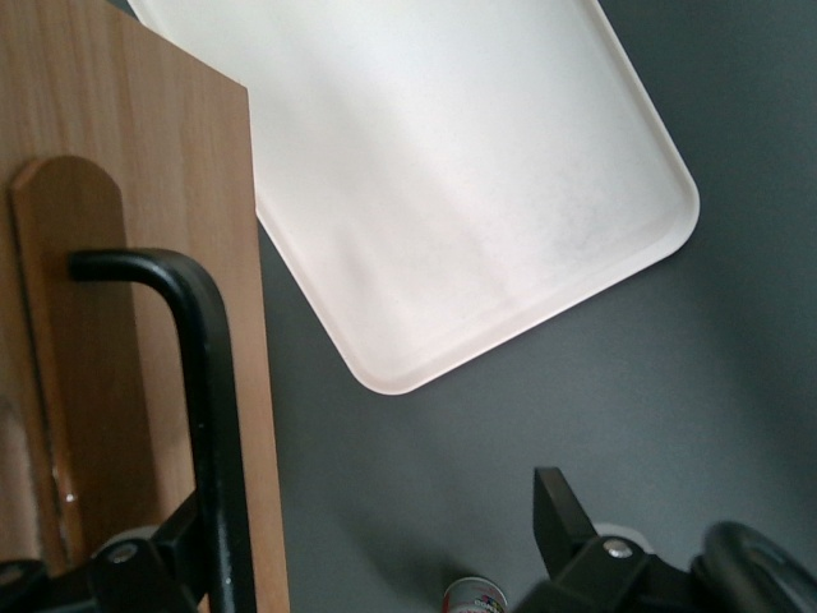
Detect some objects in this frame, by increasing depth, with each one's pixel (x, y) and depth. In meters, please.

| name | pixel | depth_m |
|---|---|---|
| wooden door with handle | [84, 79] | 0.122 |
| white plastic tray | [439, 181] | 0.346 |

